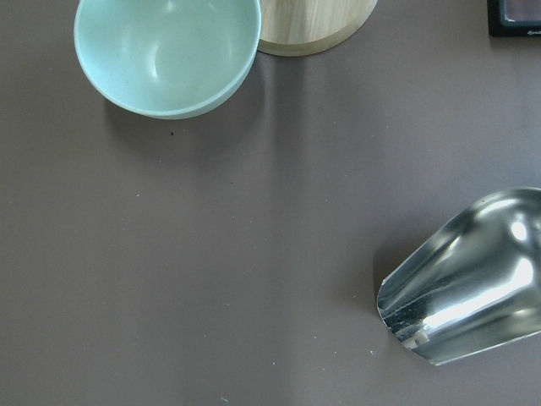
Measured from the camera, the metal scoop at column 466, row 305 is 28.6 cm away.
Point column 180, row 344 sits 31.1 cm from the camera.
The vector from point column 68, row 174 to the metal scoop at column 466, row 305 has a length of 33.3 cm.
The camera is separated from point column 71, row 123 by 33.5 cm.
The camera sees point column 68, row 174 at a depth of 33.1 cm.
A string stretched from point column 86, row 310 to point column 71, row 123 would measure 15.8 cm.
